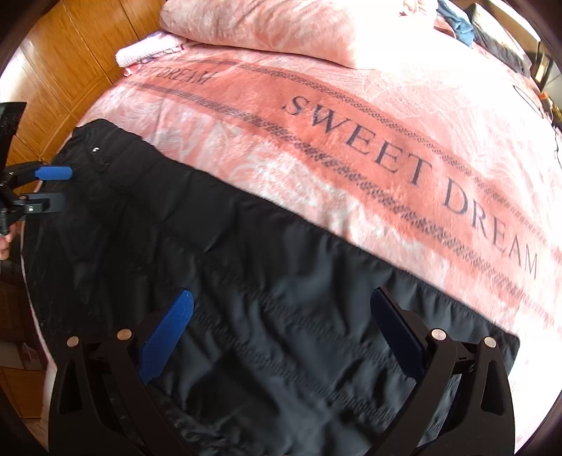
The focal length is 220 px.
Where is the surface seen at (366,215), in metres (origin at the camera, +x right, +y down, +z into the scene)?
(0.073, -0.014, 0.178)

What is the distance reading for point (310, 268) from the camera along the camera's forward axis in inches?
6.02

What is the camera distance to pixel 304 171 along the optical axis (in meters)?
0.198

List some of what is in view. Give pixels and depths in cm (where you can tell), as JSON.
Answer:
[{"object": "wooden wardrobe", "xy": [63, 53]}, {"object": "pink blanket", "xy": [386, 140], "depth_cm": 20.5}]

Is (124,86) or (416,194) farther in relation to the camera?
(124,86)

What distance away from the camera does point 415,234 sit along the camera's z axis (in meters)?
0.167

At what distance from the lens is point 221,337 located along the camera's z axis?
0.466 feet

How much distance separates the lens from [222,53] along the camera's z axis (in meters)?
0.328

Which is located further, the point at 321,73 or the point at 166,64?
the point at 166,64

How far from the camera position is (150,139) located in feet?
0.827

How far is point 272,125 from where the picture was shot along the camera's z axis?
8.78 inches

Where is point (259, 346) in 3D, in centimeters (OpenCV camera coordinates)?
(-1.6, 8.3, 13.8)

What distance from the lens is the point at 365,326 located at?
0.135 m

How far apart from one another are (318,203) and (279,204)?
0.035m

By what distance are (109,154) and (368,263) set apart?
366mm

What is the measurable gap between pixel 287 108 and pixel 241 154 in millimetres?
87

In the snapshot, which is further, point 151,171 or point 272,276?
point 151,171

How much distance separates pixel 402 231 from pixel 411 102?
0.211 metres
